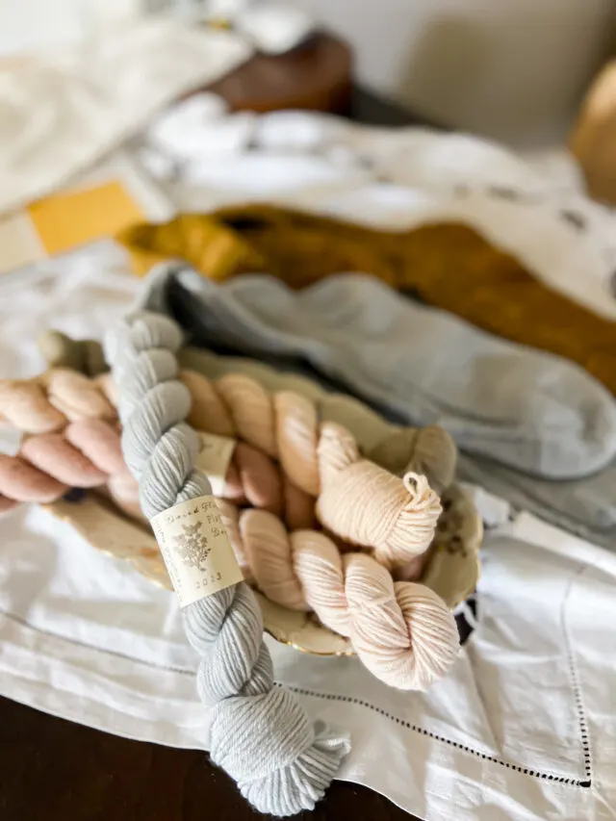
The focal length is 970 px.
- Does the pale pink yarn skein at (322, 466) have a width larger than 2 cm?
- yes
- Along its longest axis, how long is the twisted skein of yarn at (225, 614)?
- around 21.2 cm
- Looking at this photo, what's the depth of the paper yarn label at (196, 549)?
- around 40.5 cm
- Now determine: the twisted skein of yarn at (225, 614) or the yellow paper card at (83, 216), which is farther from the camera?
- the yellow paper card
